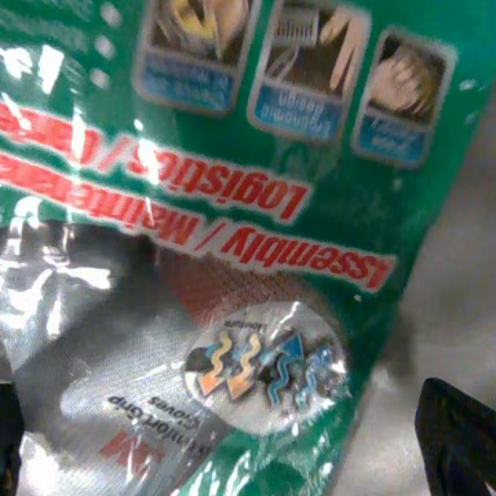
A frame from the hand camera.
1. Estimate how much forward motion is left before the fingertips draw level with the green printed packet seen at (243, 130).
9 millimetres.
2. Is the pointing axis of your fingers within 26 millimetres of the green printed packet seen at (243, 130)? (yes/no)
No
